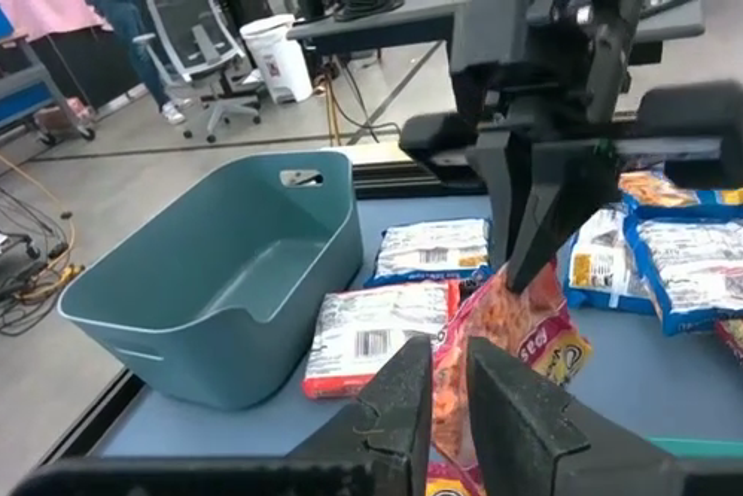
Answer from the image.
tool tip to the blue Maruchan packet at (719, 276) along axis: 9.4 in
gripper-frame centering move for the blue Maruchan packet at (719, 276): 8.8 in right, 2.7 in down
